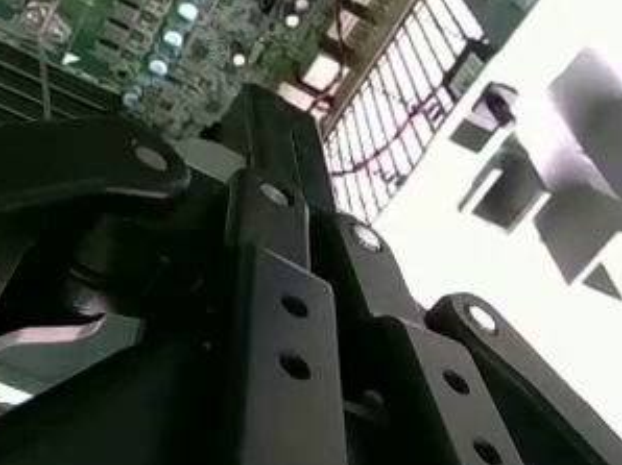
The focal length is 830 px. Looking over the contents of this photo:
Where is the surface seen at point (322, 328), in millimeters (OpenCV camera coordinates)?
(1, 11, 96)

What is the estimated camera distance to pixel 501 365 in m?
0.118

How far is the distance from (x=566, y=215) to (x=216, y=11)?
0.205 m

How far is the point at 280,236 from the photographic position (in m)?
0.112

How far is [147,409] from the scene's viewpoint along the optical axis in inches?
3.19

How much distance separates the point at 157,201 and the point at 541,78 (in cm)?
13.1

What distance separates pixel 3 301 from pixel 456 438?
58 millimetres

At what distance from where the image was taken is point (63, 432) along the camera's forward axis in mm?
73

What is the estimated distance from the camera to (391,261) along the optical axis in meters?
0.130

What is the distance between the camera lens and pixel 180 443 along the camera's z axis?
80 mm

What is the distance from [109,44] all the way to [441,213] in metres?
0.183

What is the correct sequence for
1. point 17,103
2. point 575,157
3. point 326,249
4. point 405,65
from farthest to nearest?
point 575,157 > point 17,103 > point 405,65 > point 326,249

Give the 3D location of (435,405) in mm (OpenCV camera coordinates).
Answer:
(13, 19, 93)

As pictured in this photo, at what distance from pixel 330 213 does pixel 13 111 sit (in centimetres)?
27.4

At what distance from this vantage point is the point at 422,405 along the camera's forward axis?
0.308ft

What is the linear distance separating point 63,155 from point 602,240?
1.119 ft

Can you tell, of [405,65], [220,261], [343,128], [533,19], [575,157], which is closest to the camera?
[220,261]

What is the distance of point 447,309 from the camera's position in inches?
4.92

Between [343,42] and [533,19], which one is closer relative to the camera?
[533,19]

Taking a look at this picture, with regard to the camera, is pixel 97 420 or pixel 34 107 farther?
pixel 34 107

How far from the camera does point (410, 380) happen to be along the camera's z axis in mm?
98

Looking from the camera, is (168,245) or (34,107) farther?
(34,107)

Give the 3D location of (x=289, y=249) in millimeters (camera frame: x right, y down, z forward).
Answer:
(-3, 2, 111)
